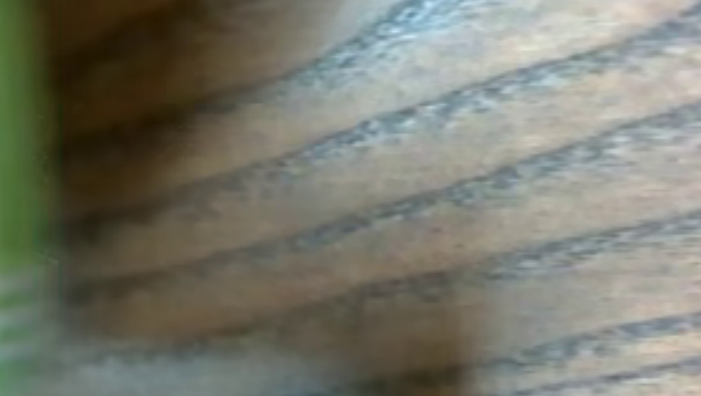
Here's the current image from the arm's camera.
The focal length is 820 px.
point column 258, row 124 z-depth (centimetres): 7.7
point column 114, row 137 depth (from camera) (centimetres): 7.5
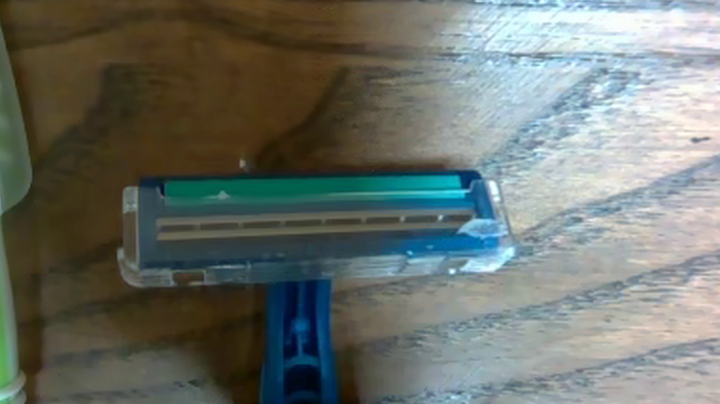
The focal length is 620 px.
point column 454, row 150 z-depth (centimetres): 8.3
point column 348, row 33 depth (from camera) (centimetres): 7.8
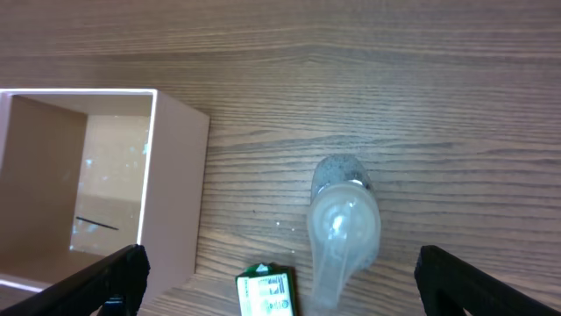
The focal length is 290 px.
point column 177, row 112 z-depth (centimetres): 27.7
point column 202, row 271 depth (from camera) (centimetres): 32.9
